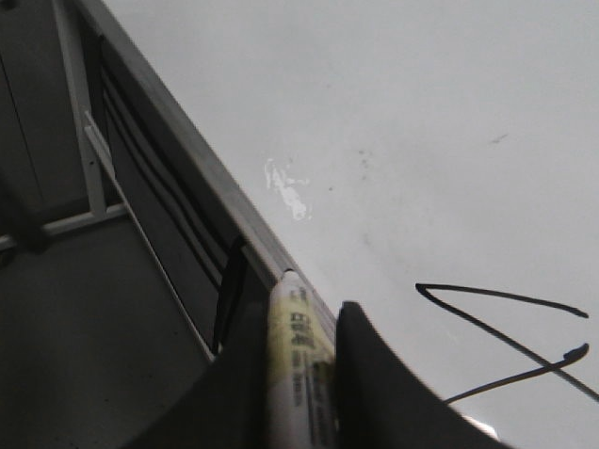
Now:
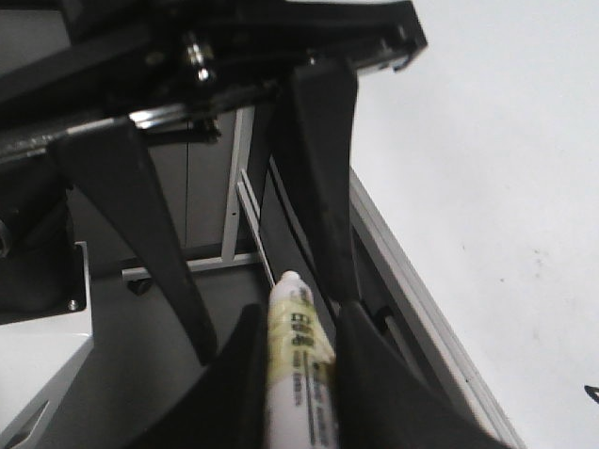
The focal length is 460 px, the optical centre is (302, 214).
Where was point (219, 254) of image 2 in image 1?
[88, 208]
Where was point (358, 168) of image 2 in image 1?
[175, 85]
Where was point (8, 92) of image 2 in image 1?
moved
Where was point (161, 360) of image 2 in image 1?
[43, 336]
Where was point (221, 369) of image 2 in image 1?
on the gripper
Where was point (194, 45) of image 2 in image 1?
out of view
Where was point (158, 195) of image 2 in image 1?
moved
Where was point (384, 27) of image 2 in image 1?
moved
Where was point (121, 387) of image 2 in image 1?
[1, 373]
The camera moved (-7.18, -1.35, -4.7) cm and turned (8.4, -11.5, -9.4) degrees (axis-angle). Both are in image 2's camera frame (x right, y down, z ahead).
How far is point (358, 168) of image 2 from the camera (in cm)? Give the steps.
Same point in image 1: (175, 85)
Lens distortion: small
Corrected for the turn = (175, 85) rotated by (-8.4, 11.5, 9.4) degrees = (288, 148)
Disparity in x = 288 - 358 = -70 px
Pixels from centre = 288 - 302 = -14 px
Depth = (focal length · move right - pixels from centre · move ahead) / disparity = (460 · (-7.18) - (-14) · (-4.7)) / (-70) = (-3302.8 - 65.8) / (-70) = -3368.6 / (-70) = 48.1 cm
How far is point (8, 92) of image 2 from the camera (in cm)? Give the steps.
Same point in image 1: it moved, so can't triangulate
Depth by eye ≈ 11.6 cm
